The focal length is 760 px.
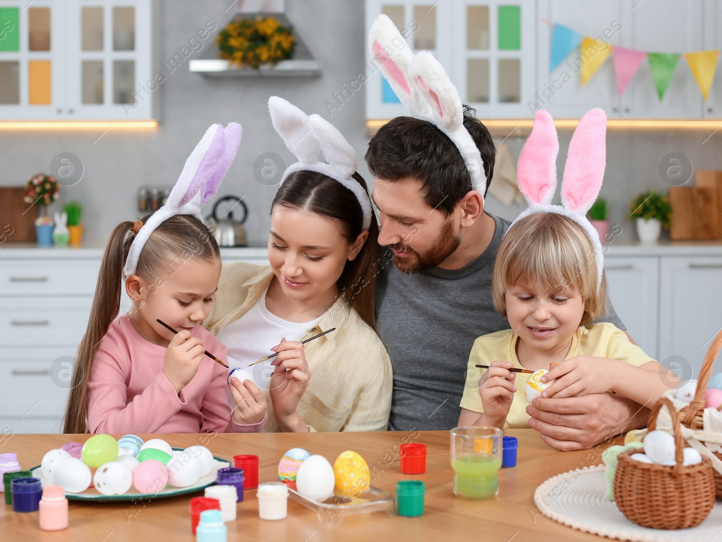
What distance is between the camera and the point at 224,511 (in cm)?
94

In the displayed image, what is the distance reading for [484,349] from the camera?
1.65m

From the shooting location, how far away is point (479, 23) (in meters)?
3.61

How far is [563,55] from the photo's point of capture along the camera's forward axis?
358 centimetres

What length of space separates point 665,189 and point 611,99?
642 millimetres

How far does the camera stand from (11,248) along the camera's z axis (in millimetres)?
3564

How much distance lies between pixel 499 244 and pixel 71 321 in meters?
2.31

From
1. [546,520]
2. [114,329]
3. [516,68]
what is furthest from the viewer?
[516,68]

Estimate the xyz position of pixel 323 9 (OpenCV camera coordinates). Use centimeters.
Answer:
(-19, -134, 391)

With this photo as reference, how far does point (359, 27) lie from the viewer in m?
3.92

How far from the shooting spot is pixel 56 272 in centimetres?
346

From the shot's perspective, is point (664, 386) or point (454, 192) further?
point (454, 192)

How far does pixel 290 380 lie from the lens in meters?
1.57

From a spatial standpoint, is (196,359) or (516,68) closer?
(196,359)

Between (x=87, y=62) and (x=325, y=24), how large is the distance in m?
1.19

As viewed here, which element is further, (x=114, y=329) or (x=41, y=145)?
(x=41, y=145)

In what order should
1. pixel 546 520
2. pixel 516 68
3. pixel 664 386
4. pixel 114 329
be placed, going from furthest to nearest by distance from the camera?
1. pixel 516 68
2. pixel 114 329
3. pixel 664 386
4. pixel 546 520

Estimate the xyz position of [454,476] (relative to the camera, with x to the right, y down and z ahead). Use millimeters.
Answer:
(133, 293, 1083)

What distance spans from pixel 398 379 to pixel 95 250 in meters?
2.07

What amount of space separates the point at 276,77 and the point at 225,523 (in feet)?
10.8

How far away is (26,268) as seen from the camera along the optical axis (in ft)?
11.3

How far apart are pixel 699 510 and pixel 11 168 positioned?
12.9ft

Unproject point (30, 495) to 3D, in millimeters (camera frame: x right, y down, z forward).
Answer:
(-422, 286, 978)
